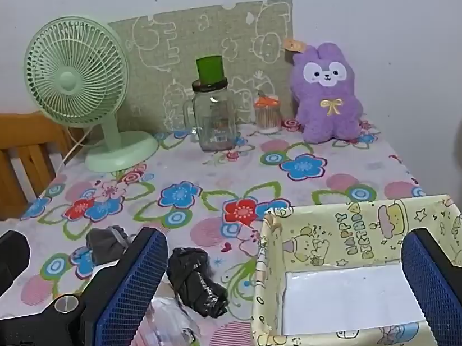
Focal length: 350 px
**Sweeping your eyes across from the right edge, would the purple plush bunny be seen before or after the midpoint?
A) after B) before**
B

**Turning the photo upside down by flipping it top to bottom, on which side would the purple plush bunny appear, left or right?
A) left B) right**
B

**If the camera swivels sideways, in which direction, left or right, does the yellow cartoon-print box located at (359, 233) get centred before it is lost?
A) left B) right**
B

